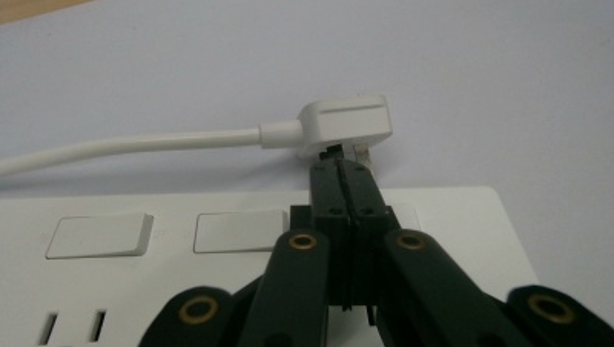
1. Estimate, in the real 3D scene, the distance from the white power strip @ 131,240 to the point at 57,63. I need it in inches. Round it. Say it as you would aloud.
Six inches
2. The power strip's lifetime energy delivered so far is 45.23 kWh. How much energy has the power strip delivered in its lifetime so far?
45.23 kWh
3. The point at 22,327 vs the point at 57,63: is the first one nearer the camera? Reply YES or NO.
YES
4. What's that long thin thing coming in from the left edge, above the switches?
A white cable
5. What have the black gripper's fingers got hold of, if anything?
The gripper appears to be holding a white plug by its metal prongs.
6. Nearer to camera: the point at 557,97, or the white power strip @ 131,240?
The white power strip @ 131,240
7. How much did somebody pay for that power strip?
The photo doesn't show what the power strip cost, so I can't tell.
